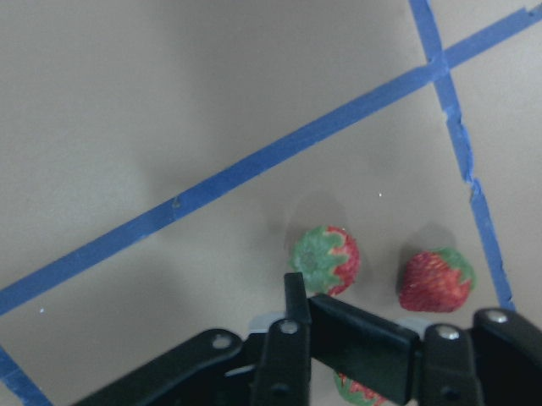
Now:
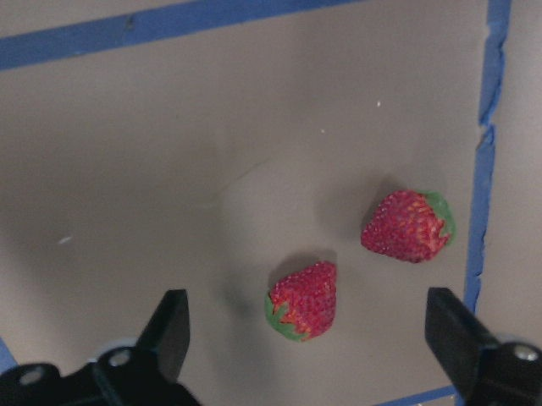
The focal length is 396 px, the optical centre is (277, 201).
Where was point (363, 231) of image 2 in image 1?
[399, 296]
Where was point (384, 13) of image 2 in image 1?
[363, 131]
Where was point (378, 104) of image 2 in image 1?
[380, 195]
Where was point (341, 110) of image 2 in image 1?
[352, 209]
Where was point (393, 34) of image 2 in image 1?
[374, 142]
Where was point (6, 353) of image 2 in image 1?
out of view
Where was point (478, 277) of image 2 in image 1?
[511, 301]
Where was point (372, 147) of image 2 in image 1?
[385, 228]
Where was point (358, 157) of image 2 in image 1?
[377, 239]
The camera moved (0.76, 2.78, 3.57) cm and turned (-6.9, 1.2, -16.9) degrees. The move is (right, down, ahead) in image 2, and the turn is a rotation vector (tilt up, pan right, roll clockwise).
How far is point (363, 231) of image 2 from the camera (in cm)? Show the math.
Match in image 1: (399, 296)
Lens distortion: small
Corrected for the turn = (399, 296) rotated by (6.9, -1.2, 16.9) degrees = (362, 276)
Shift in y = 276 - 231 = 45 px
Pixels from centre = 276 - 201 = 75 px
Depth = (focal length * move down - pixels from centre * move ahead) / shift = (396 * 2.78 - 75 * 3.57) / 45 = (1100.88 - 267.75) / 45 = 833.13 / 45 = 18.5 cm
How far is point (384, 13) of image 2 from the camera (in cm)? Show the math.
Match in image 1: (363, 131)
Lens distortion: small
Corrected for the turn = (363, 131) rotated by (6.9, -1.2, 16.9) degrees = (380, 109)
Shift in y = 109 - 13 = 96 px
Pixels from centre = 109 - 201 = -92 px
Depth = (focal length * move down - pixels from centre * move ahead) / shift = (396 * 2.78 - (-92) * 3.57) / 96 = (1100.88 - (-328.44)) / 96 = 1429.32 / 96 = 14.9 cm
